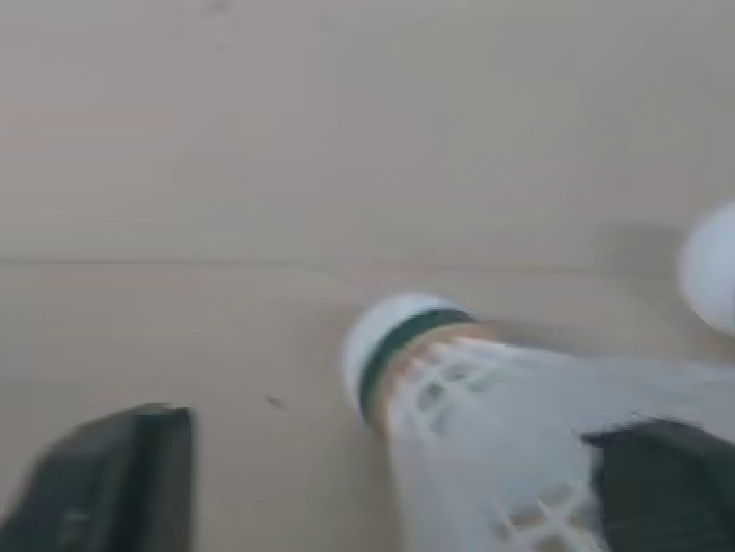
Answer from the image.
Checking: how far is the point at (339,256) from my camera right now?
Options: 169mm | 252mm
169mm
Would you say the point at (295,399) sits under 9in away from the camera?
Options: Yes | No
Yes
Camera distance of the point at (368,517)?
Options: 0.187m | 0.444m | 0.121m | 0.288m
0.121m
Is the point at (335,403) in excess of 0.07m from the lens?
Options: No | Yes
Yes
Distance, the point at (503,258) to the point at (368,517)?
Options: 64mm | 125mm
64mm
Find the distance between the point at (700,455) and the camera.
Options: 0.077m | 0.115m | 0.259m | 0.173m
0.077m
